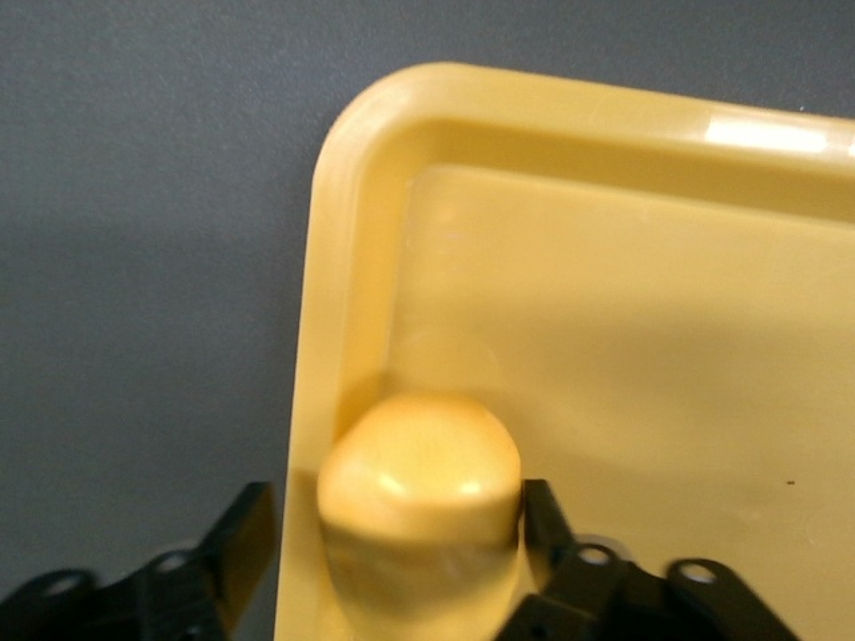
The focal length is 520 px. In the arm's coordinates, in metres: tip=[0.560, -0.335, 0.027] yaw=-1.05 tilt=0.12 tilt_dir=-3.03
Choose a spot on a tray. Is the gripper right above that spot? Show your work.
Tray: at (612, 263)
Going straight down, the gripper lands at: (399, 521)
Offset right in the picture ≈ 0.071 m
Offset up in the picture ≈ 0.078 m
Picture right, in the arm's axes = (cos(yaw), sin(yaw)) = (cos(-1.05), sin(-1.05)) = (0.498, -0.867)
Picture up, in the arm's axes = (-sin(yaw), cos(yaw)) = (0.867, 0.498)
Move = offset right × picture right + offset up × picture up = 0.071 × (0.498, -0.867) + 0.078 × (0.867, 0.498) = (0.103, -0.023) m
Goal = tip + move = (0.560, -0.335) + (0.103, -0.023) = (0.663, -0.358) m
Distance to move = √(0.103² + (-0.023)²) = 0.106 m
Lined up (within 0.02 m)? 0.106 ≥ 0.02, so no
